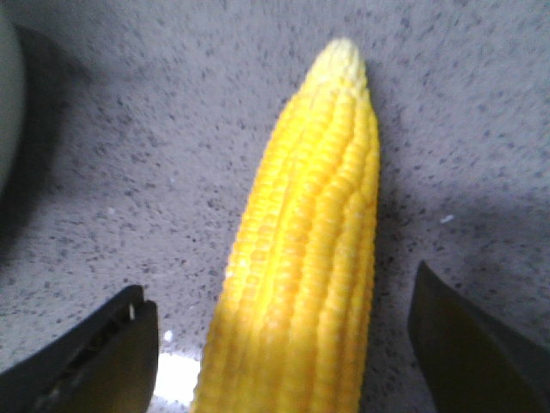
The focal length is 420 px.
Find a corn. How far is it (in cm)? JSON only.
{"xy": [309, 242], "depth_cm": 13.1}
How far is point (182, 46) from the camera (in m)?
0.225
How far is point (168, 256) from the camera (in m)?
0.189
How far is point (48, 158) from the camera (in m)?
0.221
